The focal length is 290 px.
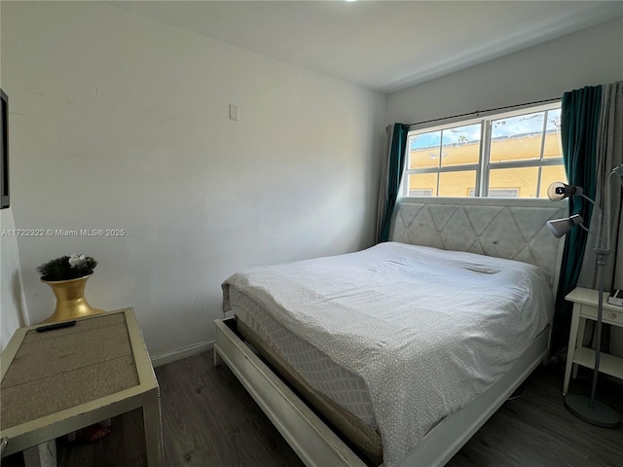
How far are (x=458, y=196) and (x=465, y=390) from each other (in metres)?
2.24

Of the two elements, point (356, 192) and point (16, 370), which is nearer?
point (16, 370)

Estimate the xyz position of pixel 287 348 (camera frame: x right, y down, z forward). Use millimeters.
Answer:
(-125, 606, 1504)

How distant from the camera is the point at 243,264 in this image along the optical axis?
2.73 metres

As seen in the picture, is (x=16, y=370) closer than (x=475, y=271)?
Yes

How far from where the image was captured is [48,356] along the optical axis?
3.62 feet

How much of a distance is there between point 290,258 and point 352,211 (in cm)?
104

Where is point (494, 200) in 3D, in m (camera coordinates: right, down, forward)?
(1.70, -0.30, 2.67)

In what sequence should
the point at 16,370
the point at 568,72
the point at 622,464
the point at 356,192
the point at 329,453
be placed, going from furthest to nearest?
the point at 356,192 → the point at 568,72 → the point at 622,464 → the point at 329,453 → the point at 16,370

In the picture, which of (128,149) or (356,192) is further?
(356,192)

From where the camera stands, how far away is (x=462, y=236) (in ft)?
9.31

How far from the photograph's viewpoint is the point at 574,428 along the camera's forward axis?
170cm

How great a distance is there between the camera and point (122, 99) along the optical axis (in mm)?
2029

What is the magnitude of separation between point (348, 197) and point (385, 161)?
66 centimetres

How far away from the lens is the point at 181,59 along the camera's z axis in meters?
2.23

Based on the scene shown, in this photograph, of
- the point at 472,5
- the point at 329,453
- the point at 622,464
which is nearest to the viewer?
the point at 329,453

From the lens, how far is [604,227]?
6.71 feet

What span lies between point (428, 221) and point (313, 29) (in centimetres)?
212

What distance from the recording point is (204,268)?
2.51 m

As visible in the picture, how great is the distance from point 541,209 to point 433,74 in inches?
67.7

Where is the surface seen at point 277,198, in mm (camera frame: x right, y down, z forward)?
(-337, -347, 2875)

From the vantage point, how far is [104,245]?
2059 mm

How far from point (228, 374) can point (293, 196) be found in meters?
1.73
